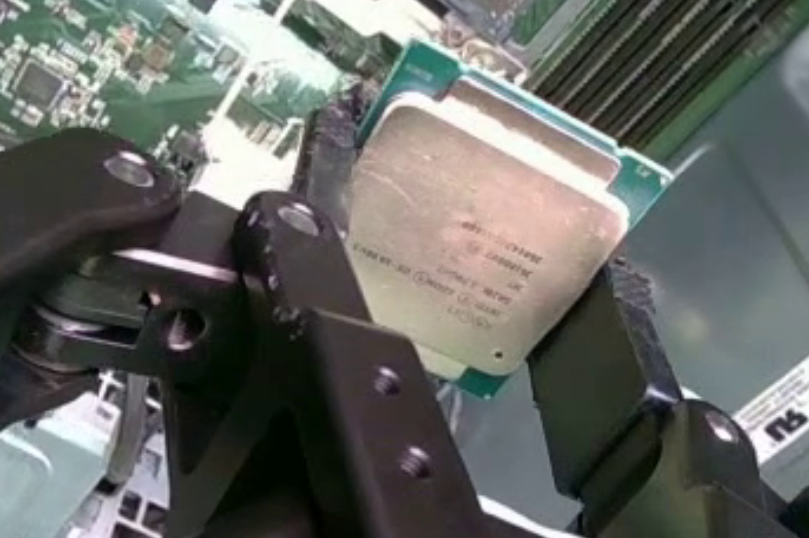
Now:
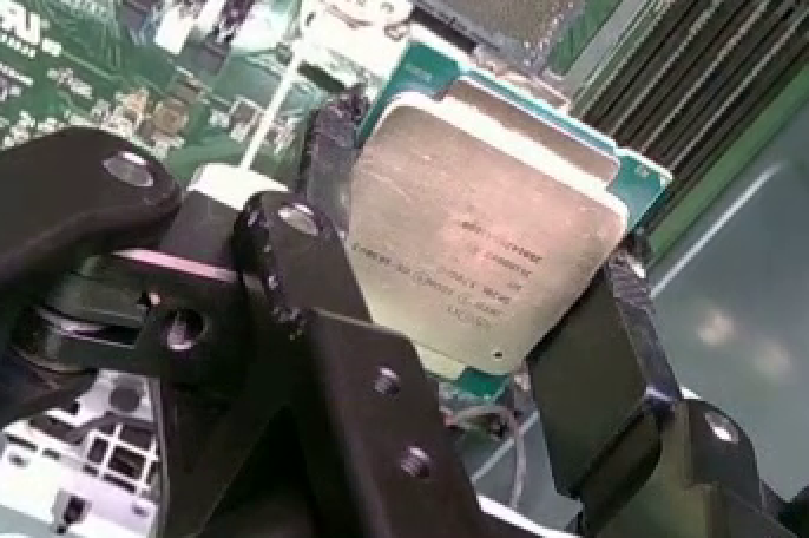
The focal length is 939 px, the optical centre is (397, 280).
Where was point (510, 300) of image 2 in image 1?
moved
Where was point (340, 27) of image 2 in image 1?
out of view
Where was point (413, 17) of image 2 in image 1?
out of view
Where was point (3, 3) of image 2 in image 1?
out of view
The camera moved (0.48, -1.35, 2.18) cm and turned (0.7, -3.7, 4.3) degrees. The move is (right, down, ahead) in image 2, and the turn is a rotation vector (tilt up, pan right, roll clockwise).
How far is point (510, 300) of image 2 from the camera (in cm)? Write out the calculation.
Match in image 1: it moved, so can't triangulate
Depth by eye ≈ 15.3 cm
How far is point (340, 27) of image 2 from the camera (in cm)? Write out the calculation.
Match in image 1: out of view, so can't triangulate
Depth by eye ≈ 22.7 cm
